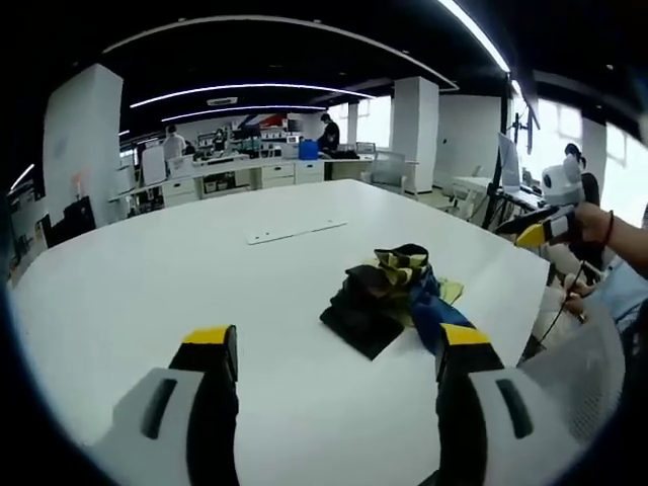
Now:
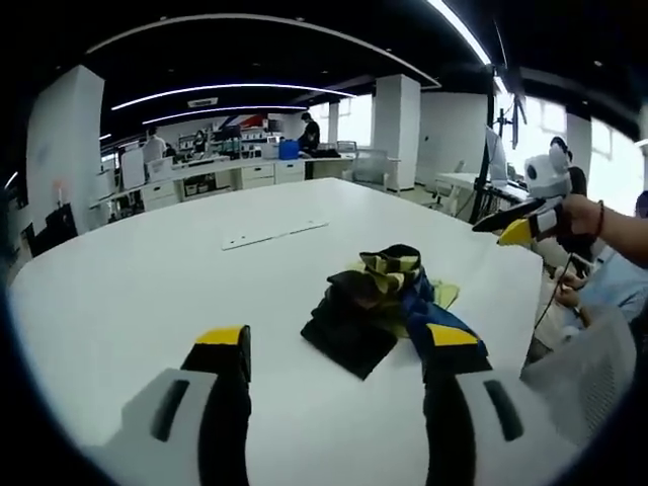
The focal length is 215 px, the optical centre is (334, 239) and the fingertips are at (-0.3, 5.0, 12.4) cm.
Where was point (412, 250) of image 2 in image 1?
[422, 249]
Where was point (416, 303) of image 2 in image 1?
[421, 295]
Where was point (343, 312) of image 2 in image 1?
[358, 300]
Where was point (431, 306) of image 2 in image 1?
[436, 299]
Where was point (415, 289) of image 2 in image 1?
[421, 283]
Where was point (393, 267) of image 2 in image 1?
[403, 263]
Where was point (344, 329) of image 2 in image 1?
[358, 315]
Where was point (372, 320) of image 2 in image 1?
[381, 309]
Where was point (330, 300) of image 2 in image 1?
[347, 290]
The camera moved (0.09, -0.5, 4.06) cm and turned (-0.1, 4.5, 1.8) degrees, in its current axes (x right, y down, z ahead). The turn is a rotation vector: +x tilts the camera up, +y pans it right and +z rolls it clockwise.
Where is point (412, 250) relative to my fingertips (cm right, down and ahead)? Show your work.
Match in image 1: (422, 249)
Lens distortion: too large to triangulate
Depth: about 31.5 cm
Right of the camera: about 12.1 cm
Down from the camera: about 1.7 cm
From the fingertips = (right, down, depth) - fingertips = (12.1, 1.7, 31.5) - (-0.3, 5.0, 12.4) = (12.4, -3.3, 19.1) cm
Between the fingers? no
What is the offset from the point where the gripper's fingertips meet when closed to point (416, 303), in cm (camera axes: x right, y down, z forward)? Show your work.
Match in image 1: (421, 295)
Lens distortion: too large to triangulate
Depth: about 24.3 cm
Right of the camera: about 10.2 cm
Down from the camera: about 7.9 cm
From the fingertips = (right, down, depth) - fingertips = (10.2, 7.9, 24.3) - (-0.3, 5.0, 12.4) = (10.5, 2.9, 11.9) cm
Between the fingers? no
